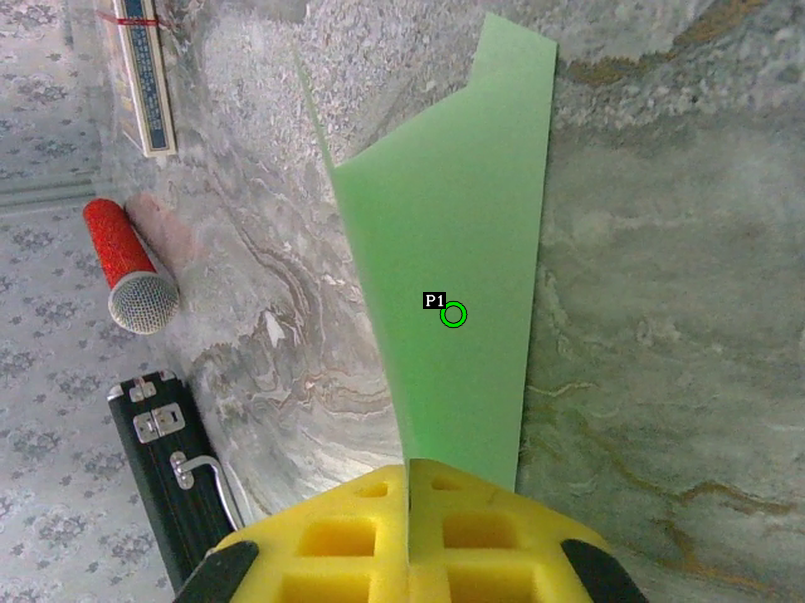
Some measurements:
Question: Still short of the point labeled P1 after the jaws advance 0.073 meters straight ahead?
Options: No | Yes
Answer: No

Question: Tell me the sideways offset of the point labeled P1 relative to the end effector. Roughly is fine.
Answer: 0.01 meters to the right.

